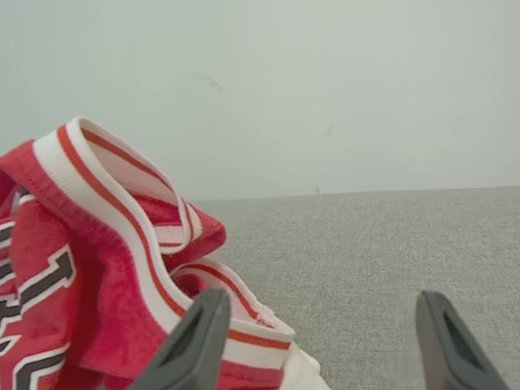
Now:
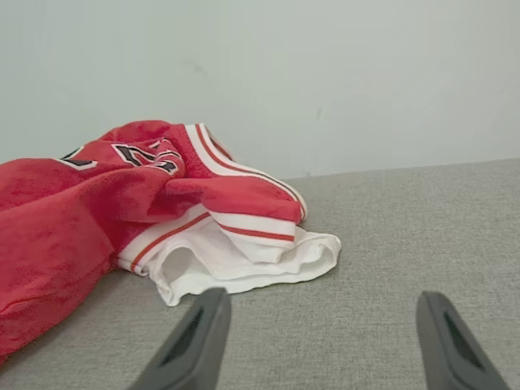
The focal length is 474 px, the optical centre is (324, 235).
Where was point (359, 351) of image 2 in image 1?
[356, 377]
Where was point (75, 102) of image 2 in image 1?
[87, 109]
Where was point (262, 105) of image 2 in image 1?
[271, 121]
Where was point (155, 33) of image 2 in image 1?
[169, 46]
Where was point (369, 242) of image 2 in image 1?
[371, 266]
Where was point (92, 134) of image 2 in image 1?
hidden
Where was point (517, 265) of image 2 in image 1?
[516, 297]
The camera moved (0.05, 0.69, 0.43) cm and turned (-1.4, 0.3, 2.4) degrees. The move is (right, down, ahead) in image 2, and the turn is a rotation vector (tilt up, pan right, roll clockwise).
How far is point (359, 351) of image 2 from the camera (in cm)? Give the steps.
In image 1: (356, 377)
Lens distortion: small
Without the rotation = (356, 377) rotated by (1.4, -0.3, -2.4) degrees = (359, 363)
Shift in y = 363 − 351 = 12 px
Pixels from centre = 363 − 235 = 128 px
Depth = (focal length × move down − pixels from centre × move ahead) ÷ shift = (474 × 0.69 − 128 × 0.43) ÷ 12 = (327.06 − 55.04) ÷ 12 = 272.02 ÷ 12 = 22.7 cm
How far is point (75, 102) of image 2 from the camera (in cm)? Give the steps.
In image 1: (87, 109)
Lens distortion: small
Without the rotation = (87, 109) rotated by (1.4, -0.3, -2.4) degrees = (77, 106)
Shift in y = 106 − 102 = 4 px, too small to triangulate
Estimated depth ≈ 69.0 cm
